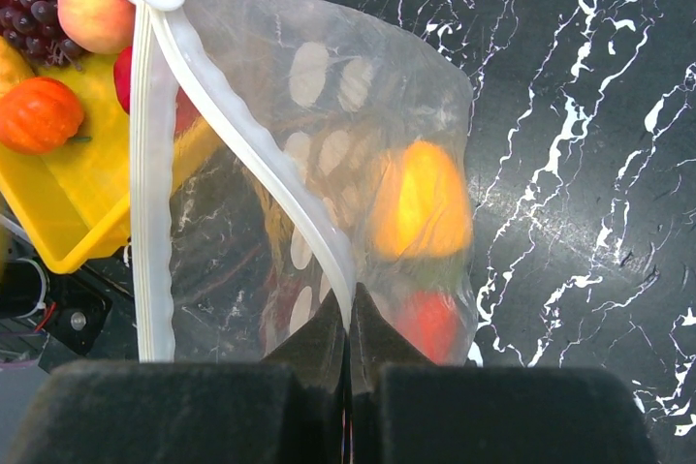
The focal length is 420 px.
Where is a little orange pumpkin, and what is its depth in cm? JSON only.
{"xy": [37, 115], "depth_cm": 40.6}
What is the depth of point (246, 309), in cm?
40.4
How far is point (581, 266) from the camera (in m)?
0.335
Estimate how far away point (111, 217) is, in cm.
37.5
